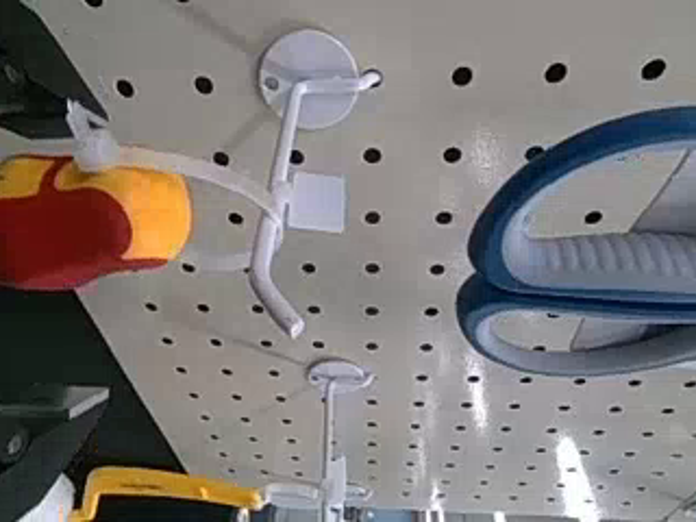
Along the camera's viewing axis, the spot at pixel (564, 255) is 9.2 centimeters out.
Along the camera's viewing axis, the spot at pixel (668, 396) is 27.6 centimeters out.
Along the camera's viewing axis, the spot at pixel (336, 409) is 30.4 centimeters out.
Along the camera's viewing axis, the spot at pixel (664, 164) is 17.5 centimeters out.
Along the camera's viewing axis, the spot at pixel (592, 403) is 28.4 centimeters out.
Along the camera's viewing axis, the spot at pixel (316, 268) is 21.8 centimeters out.
